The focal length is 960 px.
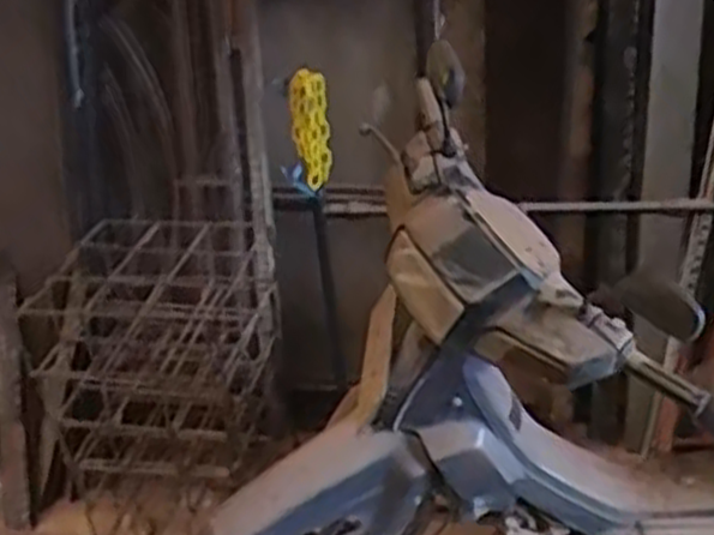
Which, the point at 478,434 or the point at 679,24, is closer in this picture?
the point at 478,434

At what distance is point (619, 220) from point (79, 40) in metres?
1.370

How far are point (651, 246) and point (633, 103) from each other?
33.7 cm

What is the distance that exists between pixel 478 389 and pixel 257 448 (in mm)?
1138

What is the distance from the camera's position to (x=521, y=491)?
1577mm

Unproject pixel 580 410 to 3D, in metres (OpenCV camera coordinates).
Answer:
(0.593, 0.381, 2.549)

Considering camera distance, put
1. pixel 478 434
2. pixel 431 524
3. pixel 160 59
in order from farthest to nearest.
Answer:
1. pixel 160 59
2. pixel 431 524
3. pixel 478 434

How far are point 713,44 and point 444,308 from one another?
121.4cm

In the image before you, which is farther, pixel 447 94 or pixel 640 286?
pixel 447 94

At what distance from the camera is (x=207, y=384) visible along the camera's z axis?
2037mm

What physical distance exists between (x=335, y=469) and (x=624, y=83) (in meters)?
1.167

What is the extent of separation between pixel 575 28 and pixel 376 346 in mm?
1084

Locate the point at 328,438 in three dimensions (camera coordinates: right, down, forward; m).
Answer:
(-0.046, 0.273, 1.530)

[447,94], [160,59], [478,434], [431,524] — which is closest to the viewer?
[447,94]

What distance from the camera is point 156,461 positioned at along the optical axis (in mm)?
2192

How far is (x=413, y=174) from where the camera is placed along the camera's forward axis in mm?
1412

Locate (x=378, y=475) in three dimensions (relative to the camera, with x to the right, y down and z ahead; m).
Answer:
(0.034, 0.332, 1.526)

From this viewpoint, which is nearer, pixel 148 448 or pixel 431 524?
pixel 431 524

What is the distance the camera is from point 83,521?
226.9cm

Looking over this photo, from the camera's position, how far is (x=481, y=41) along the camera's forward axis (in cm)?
236.2

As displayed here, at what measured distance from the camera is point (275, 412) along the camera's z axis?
248.1cm

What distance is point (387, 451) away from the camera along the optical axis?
1.509m

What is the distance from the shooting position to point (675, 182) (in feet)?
7.325
